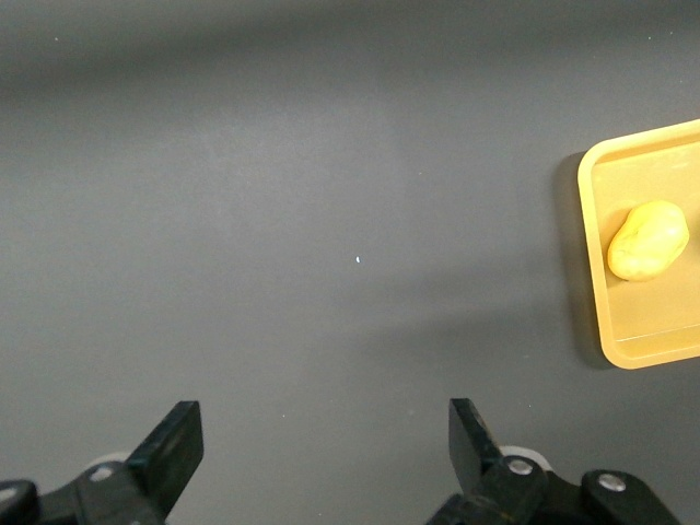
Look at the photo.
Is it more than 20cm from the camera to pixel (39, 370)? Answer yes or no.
Yes
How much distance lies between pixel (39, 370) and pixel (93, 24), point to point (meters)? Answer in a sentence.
Taking depth into account, pixel (39, 370) and pixel (93, 24) are 0.419m apart.
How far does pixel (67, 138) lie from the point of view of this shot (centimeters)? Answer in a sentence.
From where the picture was taken, pixel (67, 138) is about 48.8cm away.
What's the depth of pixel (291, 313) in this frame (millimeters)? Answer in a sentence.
Pixel (291, 313) appears at a camera distance of 515mm.
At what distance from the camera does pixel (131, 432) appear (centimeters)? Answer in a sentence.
The z-distance from the camera to pixel (131, 432) is 54.0cm.
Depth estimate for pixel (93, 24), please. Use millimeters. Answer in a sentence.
The camera sees pixel (93, 24) at a depth of 470mm.
